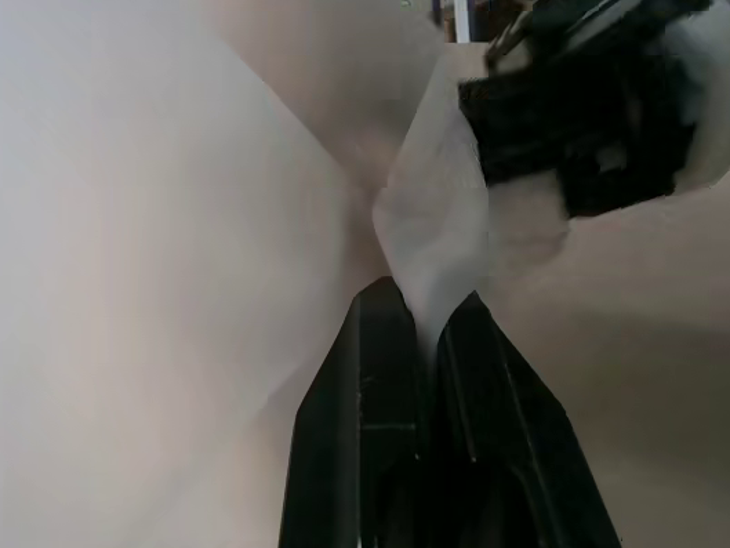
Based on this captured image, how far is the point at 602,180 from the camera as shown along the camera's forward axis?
0.151 metres

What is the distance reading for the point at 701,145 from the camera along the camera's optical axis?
0.148 metres

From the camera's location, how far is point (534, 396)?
0.064 m

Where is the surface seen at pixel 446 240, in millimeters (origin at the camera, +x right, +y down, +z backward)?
(12, -5, -81)

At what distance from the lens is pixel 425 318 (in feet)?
0.239

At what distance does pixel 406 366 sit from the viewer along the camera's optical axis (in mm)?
66

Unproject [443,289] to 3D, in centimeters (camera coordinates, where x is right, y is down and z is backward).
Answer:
(1.1, 0.2, -7.5)

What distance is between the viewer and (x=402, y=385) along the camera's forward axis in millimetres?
64

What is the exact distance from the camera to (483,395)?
2.50 inches

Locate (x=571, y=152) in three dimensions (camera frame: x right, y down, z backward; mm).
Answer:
(55, -32, -145)

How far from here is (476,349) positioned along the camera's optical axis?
0.223ft

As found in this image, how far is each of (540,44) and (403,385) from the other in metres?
0.106

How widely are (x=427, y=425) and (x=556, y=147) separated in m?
0.103

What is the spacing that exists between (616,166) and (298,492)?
0.427 ft

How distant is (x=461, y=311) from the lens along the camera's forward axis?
0.073 m
